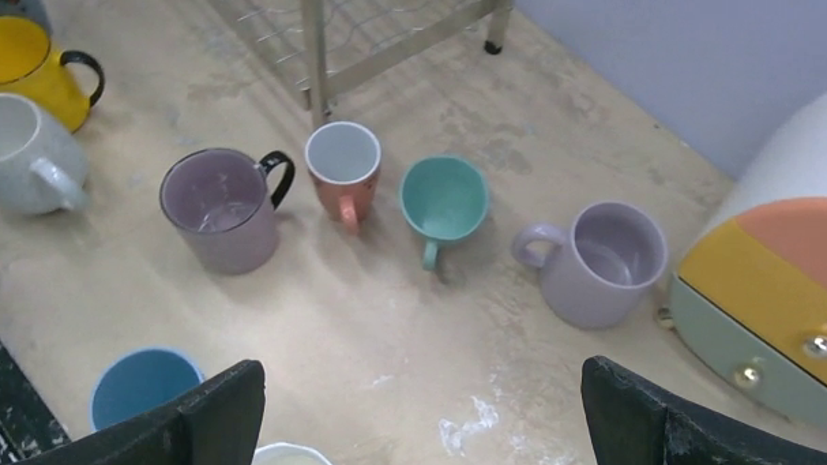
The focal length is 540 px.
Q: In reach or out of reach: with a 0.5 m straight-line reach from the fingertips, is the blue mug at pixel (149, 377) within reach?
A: yes
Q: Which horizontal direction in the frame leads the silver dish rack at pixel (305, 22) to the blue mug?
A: left
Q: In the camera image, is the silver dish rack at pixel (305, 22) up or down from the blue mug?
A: up
